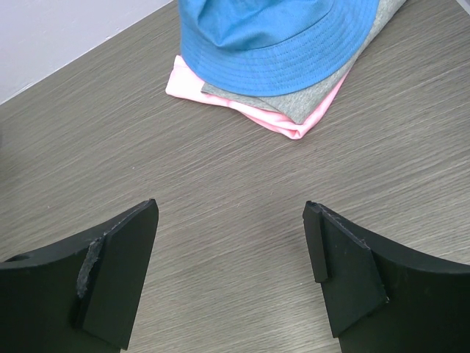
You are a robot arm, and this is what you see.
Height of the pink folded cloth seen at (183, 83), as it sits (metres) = 0.019
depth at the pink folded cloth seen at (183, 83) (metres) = 0.384
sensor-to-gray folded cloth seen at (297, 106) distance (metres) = 0.301
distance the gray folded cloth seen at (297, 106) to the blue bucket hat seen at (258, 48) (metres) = 0.075
